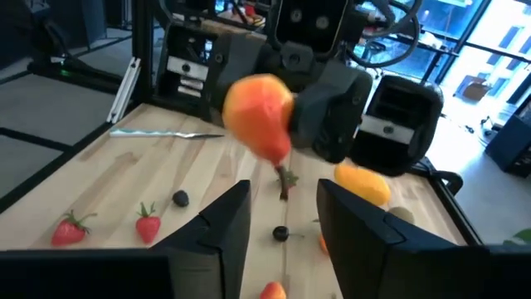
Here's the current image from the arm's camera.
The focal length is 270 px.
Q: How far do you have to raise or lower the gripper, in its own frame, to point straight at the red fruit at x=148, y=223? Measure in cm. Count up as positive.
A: -16.3
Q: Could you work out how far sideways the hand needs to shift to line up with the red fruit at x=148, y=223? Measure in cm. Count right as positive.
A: -16.4
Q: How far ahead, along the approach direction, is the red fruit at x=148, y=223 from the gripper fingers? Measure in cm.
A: 20.2
